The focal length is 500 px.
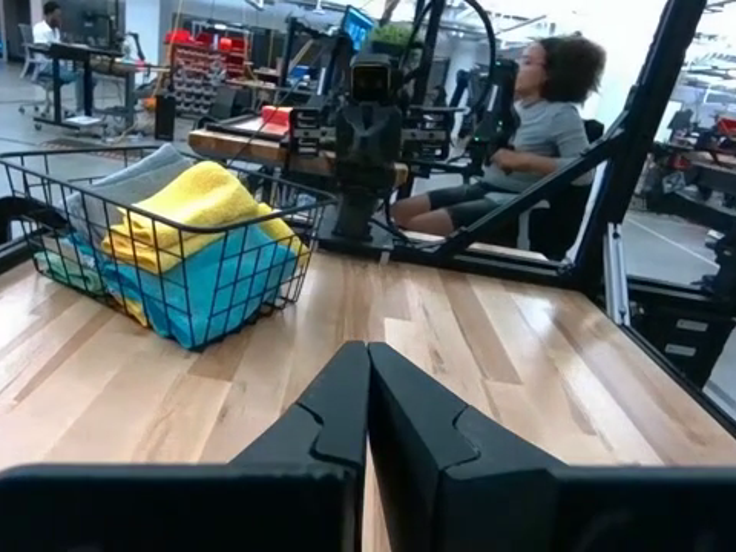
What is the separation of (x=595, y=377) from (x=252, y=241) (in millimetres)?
387

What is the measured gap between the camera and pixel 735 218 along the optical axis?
0.798 m

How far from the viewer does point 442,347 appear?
0.546m

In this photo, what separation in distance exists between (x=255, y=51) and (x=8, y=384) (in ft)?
16.153

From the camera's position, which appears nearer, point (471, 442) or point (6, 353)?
point (471, 442)

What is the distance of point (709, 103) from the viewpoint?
4.724m

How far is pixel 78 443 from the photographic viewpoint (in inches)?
12.39

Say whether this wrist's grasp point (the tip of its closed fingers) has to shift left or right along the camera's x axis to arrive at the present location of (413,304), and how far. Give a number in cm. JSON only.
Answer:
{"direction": "right", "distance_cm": 5.5}

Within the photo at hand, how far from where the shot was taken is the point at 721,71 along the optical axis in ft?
15.223

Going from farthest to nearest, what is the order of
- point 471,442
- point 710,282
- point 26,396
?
point 710,282, point 26,396, point 471,442

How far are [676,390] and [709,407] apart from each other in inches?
1.27

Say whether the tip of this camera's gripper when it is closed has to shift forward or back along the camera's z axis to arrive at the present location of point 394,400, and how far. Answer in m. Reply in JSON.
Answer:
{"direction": "back", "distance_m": 0.031}

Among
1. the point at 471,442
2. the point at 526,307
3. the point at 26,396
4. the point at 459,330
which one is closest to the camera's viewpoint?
the point at 471,442

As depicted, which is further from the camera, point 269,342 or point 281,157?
point 281,157

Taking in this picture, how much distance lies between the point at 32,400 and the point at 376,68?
0.537 meters

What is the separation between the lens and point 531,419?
45.0 centimetres

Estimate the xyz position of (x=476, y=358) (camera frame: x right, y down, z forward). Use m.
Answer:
(0.113, 0.087, 0.537)

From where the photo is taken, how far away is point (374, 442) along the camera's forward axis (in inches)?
3.57

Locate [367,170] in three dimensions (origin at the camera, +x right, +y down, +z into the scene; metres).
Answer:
(-0.003, -0.153, 0.731)

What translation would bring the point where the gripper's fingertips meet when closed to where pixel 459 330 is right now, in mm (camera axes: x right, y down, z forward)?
(105, 44, 487)

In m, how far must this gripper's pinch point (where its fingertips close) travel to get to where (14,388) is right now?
0.365

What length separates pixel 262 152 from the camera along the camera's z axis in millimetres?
1791

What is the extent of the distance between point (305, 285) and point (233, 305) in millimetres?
185

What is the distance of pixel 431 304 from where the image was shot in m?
0.659

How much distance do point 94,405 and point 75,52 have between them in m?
5.528

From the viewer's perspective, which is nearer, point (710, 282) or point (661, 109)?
point (661, 109)

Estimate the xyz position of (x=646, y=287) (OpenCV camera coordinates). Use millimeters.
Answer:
(443, 19, 828)
